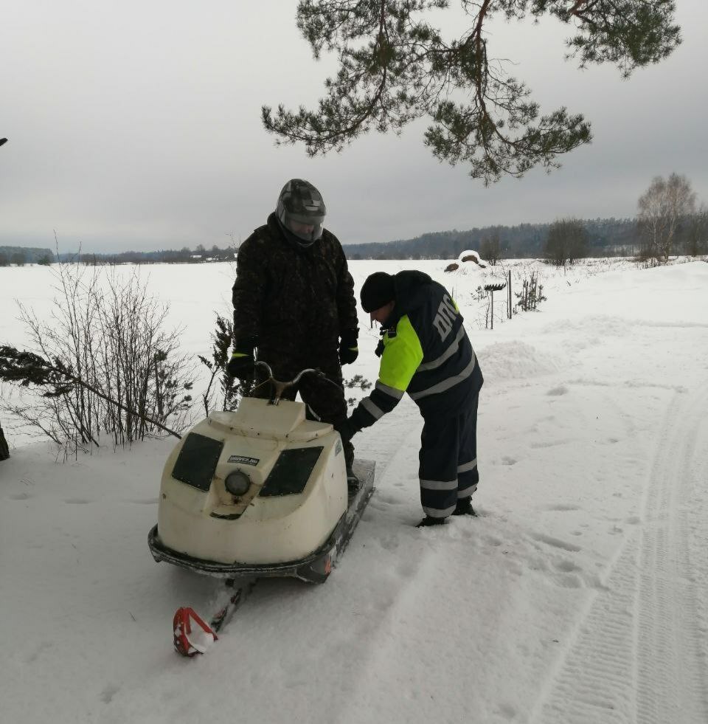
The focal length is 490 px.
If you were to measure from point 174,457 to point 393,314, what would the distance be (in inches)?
52.7

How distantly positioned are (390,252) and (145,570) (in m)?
74.0

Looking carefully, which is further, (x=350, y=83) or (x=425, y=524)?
(x=350, y=83)

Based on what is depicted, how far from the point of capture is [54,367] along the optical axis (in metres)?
3.83

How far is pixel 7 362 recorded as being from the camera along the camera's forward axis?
3.50 m

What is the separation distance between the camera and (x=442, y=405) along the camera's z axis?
9.18 feet

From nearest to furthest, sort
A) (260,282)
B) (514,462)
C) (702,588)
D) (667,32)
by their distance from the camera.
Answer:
(702,588) → (260,282) → (514,462) → (667,32)

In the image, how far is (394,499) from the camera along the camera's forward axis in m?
3.43

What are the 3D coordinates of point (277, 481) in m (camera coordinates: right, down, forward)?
(-0.34, 0.53, 2.15)

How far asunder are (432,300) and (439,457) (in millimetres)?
911

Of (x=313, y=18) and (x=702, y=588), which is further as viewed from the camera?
(x=313, y=18)

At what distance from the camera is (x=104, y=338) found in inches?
187

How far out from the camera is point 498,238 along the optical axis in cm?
4222

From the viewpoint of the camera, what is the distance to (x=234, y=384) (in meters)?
4.76

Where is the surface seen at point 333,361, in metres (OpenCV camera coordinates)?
(-0.13, 0.00, 3.23)

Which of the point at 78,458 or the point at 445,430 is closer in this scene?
the point at 445,430

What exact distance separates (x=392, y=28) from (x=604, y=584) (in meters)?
5.87

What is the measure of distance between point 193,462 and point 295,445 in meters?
0.47

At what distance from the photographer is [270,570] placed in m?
2.03

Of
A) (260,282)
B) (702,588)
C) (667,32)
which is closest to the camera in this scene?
(702,588)

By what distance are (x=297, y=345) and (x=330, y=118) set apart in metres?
3.65

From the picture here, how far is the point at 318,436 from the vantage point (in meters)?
2.38

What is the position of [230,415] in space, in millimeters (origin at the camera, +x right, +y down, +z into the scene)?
(-639, 275, 2525)
